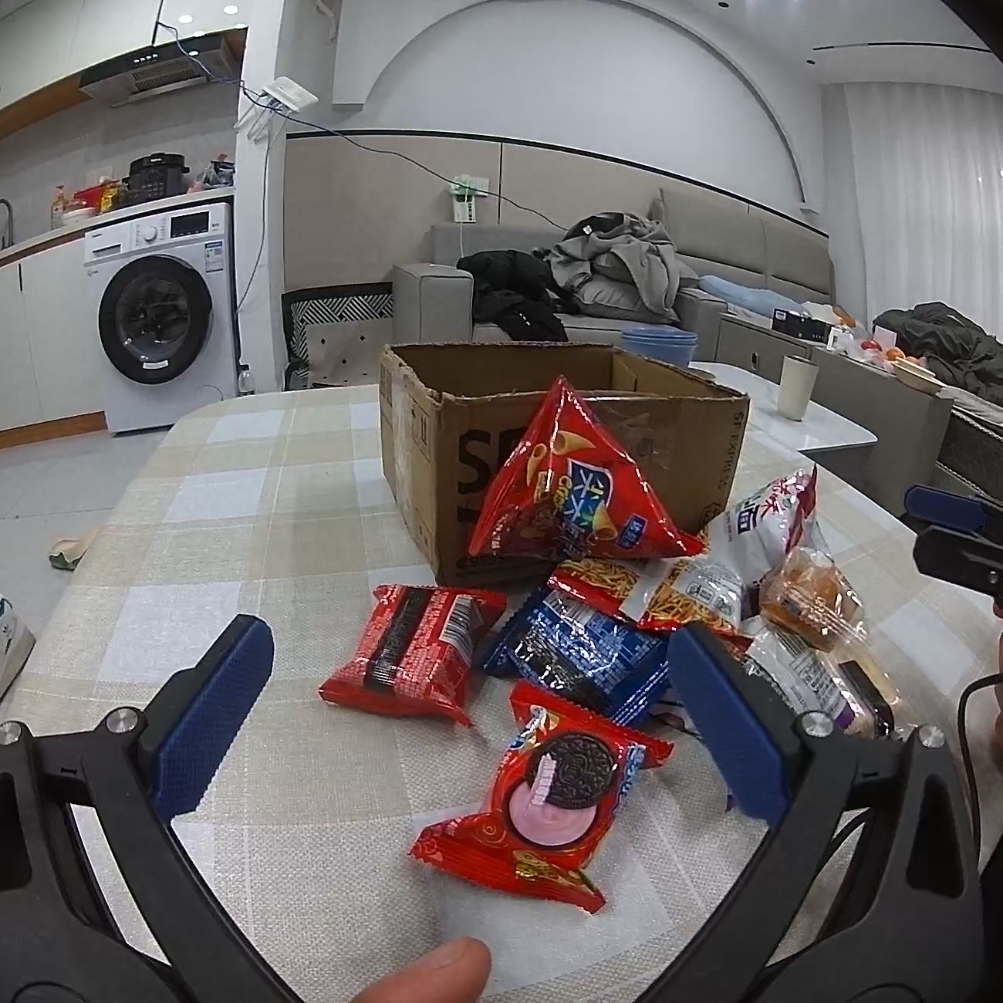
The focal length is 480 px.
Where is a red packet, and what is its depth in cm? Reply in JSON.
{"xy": [567, 492], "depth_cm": 24.0}
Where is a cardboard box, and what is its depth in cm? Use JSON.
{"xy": [455, 405], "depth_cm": 26.3}
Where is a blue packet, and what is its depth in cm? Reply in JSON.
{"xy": [562, 646], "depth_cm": 24.0}
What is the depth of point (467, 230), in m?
2.742
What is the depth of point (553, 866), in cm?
14.3
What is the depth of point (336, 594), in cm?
32.8
